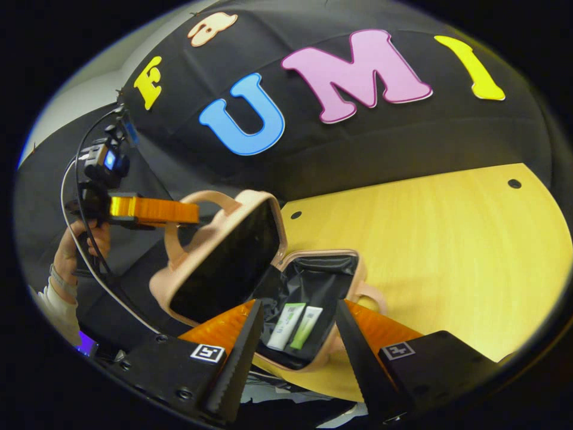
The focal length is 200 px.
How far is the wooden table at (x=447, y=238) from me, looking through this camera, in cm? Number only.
34.1
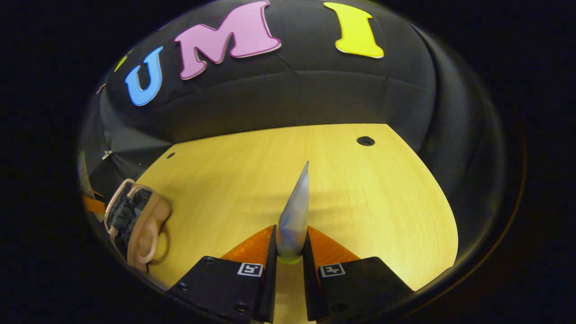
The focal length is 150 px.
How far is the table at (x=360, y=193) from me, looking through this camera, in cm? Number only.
24.4
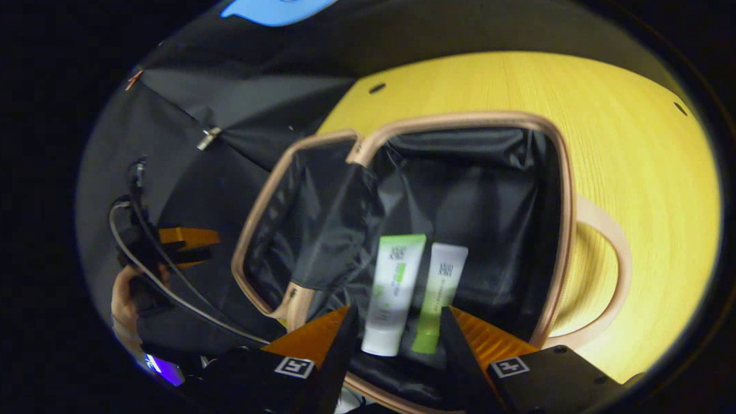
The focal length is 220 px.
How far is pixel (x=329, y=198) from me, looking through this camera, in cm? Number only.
24.7
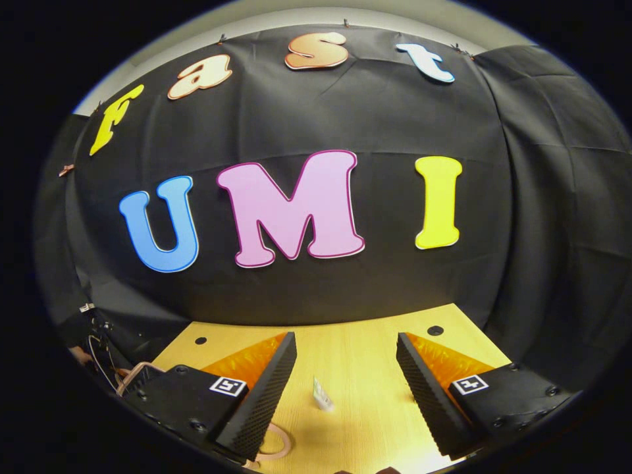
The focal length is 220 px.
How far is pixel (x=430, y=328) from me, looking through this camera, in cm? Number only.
55.7
